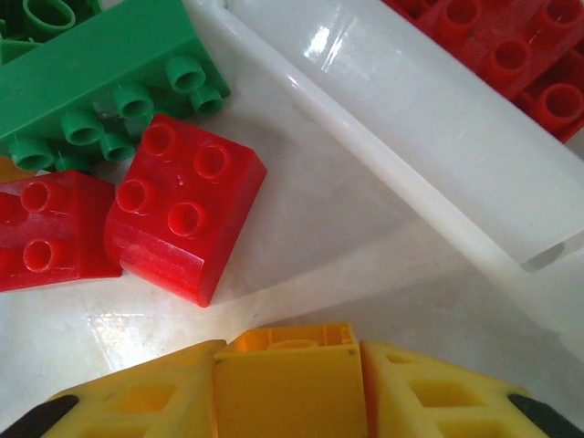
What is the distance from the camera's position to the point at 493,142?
6.5cm

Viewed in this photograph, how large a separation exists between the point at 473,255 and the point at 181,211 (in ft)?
0.230

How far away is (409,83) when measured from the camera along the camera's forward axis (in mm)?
69

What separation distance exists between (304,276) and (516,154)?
0.065 meters

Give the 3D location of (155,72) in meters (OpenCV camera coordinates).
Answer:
(-0.036, -0.039, 0.093)

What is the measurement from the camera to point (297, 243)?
0.110 metres

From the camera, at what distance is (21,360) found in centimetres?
11.6

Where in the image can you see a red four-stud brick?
(182, 215)

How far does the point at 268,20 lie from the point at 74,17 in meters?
0.073

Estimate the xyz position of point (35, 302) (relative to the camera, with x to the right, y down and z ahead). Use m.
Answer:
(-0.086, 0.027, 0.118)

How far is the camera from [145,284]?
115 mm

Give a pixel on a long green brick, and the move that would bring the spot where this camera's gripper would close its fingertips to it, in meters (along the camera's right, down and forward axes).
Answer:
[101, 83], offset (-0.049, -0.070, -0.004)

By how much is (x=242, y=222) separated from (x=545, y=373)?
0.095m

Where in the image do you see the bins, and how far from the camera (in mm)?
(411, 119), 71 mm

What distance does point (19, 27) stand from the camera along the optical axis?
10.1 cm

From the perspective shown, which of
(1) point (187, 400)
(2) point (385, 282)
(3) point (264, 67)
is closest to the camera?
(1) point (187, 400)

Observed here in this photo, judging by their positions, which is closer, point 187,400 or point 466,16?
point 187,400

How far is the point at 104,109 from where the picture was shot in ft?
0.316

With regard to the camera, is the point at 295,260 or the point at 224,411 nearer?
the point at 224,411

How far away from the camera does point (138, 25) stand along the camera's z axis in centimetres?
9.0
